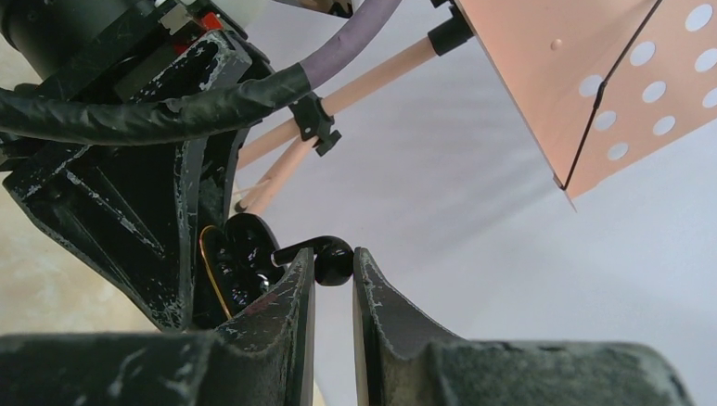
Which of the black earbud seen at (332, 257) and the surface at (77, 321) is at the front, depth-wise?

The black earbud seen at (332, 257)

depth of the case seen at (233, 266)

17.6 centimetres

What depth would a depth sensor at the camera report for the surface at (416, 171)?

59.7 centimetres

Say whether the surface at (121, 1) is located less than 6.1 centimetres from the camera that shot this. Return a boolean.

False

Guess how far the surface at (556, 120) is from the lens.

33.9 centimetres

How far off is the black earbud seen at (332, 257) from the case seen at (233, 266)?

5.9 centimetres

